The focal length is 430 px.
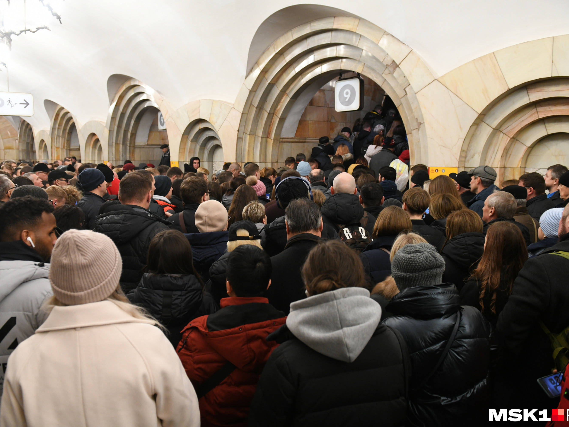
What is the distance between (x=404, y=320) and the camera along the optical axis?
1711mm

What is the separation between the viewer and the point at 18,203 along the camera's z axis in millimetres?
1970

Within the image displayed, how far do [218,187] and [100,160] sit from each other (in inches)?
540

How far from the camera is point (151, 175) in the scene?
336 centimetres

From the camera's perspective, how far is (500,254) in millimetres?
2392

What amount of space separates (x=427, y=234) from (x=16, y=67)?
58.0ft

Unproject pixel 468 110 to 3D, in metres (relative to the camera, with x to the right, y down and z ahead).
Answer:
(2.56, -1.44, 6.03)

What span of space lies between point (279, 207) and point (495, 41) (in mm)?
3937

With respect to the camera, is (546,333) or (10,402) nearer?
(10,402)

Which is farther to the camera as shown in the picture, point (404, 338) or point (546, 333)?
point (546, 333)

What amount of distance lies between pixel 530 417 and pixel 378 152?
5964 millimetres

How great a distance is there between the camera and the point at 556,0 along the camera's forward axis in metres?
4.90

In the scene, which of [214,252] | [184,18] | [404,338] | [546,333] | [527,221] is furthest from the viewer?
[184,18]

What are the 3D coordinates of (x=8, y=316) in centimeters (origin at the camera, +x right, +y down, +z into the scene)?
(-107, 40, 164)

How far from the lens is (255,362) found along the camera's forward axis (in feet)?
5.82

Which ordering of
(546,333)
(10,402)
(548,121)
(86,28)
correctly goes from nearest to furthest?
(10,402)
(546,333)
(548,121)
(86,28)

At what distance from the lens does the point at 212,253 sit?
9.23ft

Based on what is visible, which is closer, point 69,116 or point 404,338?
point 404,338

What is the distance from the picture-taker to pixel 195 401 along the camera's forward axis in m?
1.36

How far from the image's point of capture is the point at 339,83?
8569 mm

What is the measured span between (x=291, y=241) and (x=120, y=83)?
12842 millimetres

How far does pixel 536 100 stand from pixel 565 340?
14.5ft

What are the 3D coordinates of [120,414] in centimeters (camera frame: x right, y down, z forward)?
(-47, 58, 123)
